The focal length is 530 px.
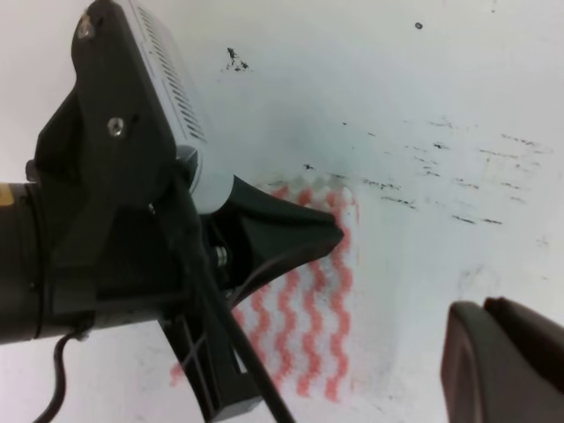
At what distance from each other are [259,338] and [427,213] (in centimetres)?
11.1

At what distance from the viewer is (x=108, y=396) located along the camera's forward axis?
0.311 meters

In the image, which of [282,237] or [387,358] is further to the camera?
[387,358]

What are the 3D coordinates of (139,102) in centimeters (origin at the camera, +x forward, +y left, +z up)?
(15.8, 3.9, 3.7)

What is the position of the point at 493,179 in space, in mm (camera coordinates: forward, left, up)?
(270, -110, 24)

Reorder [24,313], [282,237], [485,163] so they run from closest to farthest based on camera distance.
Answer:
[24,313], [282,237], [485,163]

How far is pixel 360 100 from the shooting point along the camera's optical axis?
28.5 cm

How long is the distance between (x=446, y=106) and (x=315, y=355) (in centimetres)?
14.6

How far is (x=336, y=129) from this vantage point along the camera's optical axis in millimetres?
287

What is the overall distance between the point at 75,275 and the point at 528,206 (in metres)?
0.213

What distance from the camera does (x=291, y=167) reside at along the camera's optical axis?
292 mm

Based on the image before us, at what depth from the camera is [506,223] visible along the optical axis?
10.54 inches

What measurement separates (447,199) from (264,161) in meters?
0.098

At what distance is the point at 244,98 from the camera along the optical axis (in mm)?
299

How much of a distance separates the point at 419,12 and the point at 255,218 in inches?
5.86

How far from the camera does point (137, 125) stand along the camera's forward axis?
15.7 cm

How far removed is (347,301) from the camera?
283mm

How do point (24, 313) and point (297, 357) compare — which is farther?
point (297, 357)

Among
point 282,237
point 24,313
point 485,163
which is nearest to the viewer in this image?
point 24,313

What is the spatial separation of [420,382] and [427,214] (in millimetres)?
86

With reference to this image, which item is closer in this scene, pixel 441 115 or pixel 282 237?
pixel 282 237

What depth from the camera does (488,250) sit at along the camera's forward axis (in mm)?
269

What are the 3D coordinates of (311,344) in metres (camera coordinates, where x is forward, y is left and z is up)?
(0.286, -0.021, -0.062)
